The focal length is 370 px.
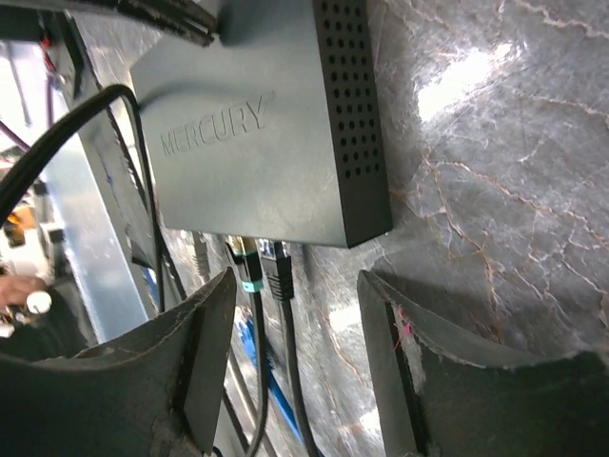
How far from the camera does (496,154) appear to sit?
0.103 m

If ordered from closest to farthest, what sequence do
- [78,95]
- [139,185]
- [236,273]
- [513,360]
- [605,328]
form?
[513,360], [605,328], [236,273], [139,185], [78,95]

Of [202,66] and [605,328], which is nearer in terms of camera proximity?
[605,328]

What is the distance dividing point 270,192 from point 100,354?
0.086 metres

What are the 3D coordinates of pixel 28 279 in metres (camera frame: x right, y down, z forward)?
(-0.643, 0.117, 0.861)

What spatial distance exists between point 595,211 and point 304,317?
0.135 metres

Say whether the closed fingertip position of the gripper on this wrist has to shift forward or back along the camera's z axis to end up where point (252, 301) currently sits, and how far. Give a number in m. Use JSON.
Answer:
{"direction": "forward", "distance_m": 0.052}

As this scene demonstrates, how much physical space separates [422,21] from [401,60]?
0.012 m

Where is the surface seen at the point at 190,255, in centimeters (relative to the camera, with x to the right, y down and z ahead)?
(-8.7, 2.0, 28.8)

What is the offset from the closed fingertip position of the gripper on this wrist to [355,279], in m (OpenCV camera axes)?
(0.024, 0.001, 0.010)

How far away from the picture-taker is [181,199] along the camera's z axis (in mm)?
207

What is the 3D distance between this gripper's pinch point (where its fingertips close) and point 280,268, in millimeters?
24

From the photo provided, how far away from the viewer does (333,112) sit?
0.114m

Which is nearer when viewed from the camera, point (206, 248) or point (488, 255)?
point (488, 255)

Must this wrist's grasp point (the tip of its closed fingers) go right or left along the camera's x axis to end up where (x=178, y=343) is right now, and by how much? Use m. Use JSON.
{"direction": "left", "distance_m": 0.026}

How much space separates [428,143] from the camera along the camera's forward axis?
0.386 ft

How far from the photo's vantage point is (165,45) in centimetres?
17.7

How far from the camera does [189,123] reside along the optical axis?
0.582 ft

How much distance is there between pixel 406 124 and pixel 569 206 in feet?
0.172

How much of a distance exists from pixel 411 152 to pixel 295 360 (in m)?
0.123

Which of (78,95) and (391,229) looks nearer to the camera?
(391,229)

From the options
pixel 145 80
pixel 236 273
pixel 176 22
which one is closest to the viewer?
pixel 176 22

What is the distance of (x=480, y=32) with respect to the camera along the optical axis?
9.8cm

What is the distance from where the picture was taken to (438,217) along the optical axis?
0.122m

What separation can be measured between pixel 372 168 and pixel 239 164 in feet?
0.190

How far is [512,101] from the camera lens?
9.7cm

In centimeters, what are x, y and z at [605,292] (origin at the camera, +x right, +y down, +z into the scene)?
(7.6, 1.6, 9.2)
